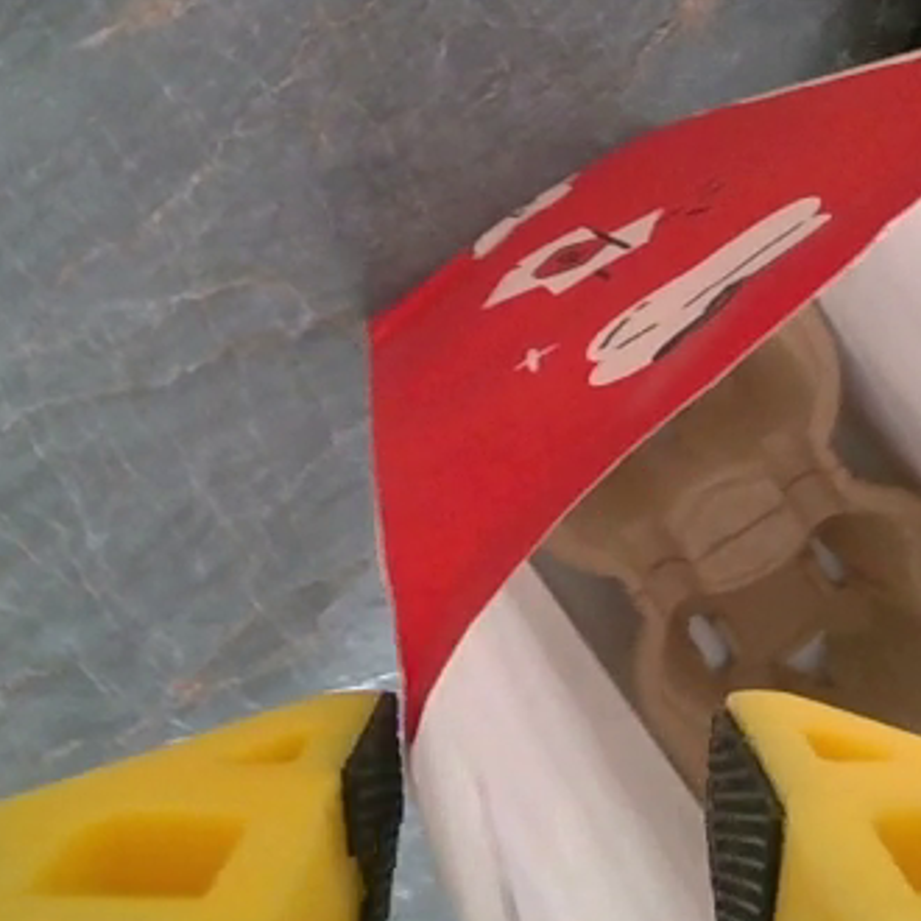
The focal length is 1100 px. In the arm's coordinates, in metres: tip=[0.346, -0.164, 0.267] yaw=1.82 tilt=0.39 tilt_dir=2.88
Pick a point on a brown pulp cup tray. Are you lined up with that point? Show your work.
Brown pulp cup tray: at (777, 556)
Where the gripper would land: (401, 358)
Offset right in the image ≈ 0.110 m
Offset up in the image ≈ -0.062 m
Image right, in the arm's axes = (cos(yaw), sin(yaw)) = (cos(1.82), sin(1.82)) = (-0.247, 0.969)
Image up, in the arm's axes = (-sin(yaw), cos(yaw)) = (-0.969, -0.247)
Move = offset right × image right + offset up × image up = 0.110 × (-0.247, 0.969) + (-0.062) × (-0.969, -0.247) = (0.033, 0.122) m
New position = tip + move = (0.346, -0.164) + (0.033, 0.122) = (0.379, -0.042) m
Distance to move = √(0.033² + 0.122²) = 0.126 m
Lined up (within 0.02 m)? 0.126 ≥ 0.02, so no
